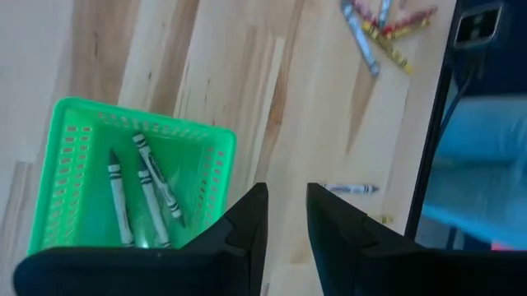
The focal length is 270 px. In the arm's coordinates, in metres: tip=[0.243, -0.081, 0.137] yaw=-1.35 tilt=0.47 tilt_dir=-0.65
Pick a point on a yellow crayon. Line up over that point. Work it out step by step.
Yellow crayon: at (370, 29)
Going straight down, the gripper lands at: (232, 170)
Error right in the picture ≈ 0.174 m
Error up in the picture ≈ 0.146 m
Picture right, in the arm's axes = (cos(yaw), sin(yaw)) = (cos(-1.35), sin(-1.35)) = (0.219, -0.976)
Picture up, in the arm's axes = (-sin(yaw), cos(yaw)) = (0.976, 0.219)
Move = error right × picture right + error up × picture up = 0.174 × (0.219, -0.976) + 0.146 × (0.976, 0.219) = (0.181, -0.138) m
New position = tip + move = (0.243, -0.081) + (0.181, -0.138) = (0.424, -0.219) m
Length of the move = √(0.181² + (-0.138)²) = 0.228 m
Already lined up (within 0.02 m)? 0.228 ≥ 0.02, so no
